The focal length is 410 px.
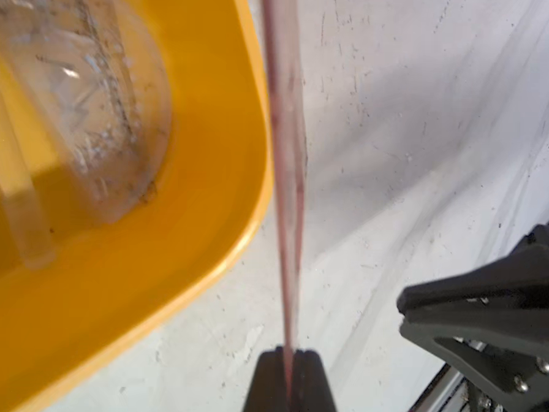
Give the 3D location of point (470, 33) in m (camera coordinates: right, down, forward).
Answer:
(0.171, -0.141, 0.334)

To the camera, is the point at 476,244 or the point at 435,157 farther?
the point at 476,244

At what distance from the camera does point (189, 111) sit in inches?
7.52

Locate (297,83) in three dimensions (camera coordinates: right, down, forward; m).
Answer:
(0.014, -0.069, 0.239)

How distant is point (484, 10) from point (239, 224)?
31.8 cm

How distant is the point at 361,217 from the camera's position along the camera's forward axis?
0.30 metres

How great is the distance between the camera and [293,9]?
0.23 m

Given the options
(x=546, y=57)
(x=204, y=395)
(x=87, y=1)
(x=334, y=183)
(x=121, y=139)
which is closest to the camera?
(x=87, y=1)

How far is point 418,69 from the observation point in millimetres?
303

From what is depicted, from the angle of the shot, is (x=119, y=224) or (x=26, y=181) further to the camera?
(x=119, y=224)

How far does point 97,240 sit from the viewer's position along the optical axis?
19.0cm

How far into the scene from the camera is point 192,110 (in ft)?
0.62

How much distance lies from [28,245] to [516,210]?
1.488 feet

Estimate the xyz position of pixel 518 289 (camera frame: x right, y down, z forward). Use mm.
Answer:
(124, 38, 210)

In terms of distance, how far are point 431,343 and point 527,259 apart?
0.07 metres

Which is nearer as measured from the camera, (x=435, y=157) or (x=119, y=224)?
(x=119, y=224)

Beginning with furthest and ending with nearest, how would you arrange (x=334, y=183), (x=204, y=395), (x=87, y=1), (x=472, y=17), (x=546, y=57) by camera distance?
1. (x=546, y=57)
2. (x=472, y=17)
3. (x=334, y=183)
4. (x=204, y=395)
5. (x=87, y=1)

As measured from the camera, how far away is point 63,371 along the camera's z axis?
13.7 cm

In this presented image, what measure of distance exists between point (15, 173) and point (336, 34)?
0.18 m

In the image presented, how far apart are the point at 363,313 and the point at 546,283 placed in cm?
13.8

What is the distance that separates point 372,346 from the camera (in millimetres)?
335

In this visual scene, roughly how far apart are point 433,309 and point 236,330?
11.1 cm

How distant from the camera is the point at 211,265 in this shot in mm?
158
